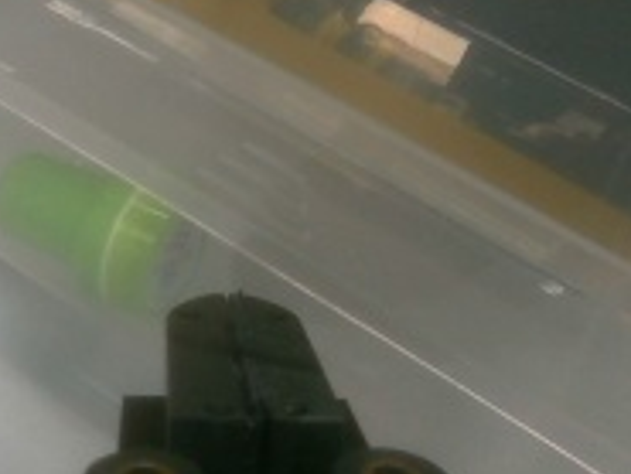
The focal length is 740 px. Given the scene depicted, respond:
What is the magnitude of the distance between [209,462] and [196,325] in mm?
23

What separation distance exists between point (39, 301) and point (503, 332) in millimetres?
117

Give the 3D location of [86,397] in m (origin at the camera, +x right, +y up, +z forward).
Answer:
(-0.049, -0.034, 0.151)

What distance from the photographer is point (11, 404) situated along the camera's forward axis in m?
0.146

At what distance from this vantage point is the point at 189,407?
0.076m

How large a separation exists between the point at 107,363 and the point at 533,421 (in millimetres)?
103

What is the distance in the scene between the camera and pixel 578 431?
0.261 feet

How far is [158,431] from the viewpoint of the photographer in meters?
0.079

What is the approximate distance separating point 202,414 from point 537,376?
33 millimetres

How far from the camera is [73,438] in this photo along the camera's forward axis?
0.146 metres

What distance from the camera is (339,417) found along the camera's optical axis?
0.077 metres

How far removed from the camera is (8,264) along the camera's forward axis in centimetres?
16.4

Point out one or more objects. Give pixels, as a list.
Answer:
- pulled-out clear drawer [390, 216]

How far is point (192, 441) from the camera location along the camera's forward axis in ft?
0.244

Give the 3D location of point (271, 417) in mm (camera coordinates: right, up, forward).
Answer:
(-5, -18, 75)
